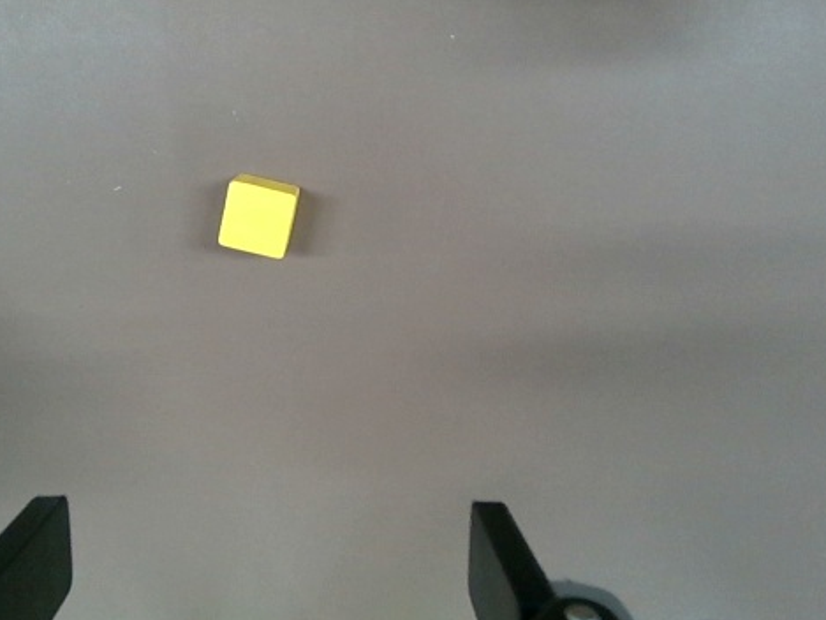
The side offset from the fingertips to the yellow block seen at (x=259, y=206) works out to 31 millimeters left.
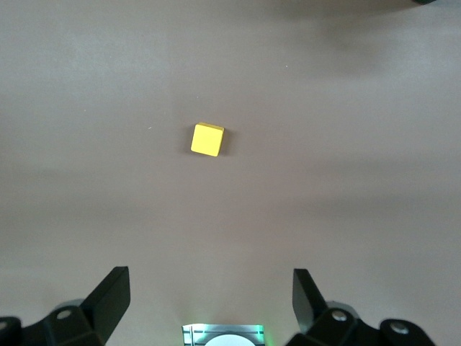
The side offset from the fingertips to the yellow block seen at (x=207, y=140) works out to 32 millimeters left.
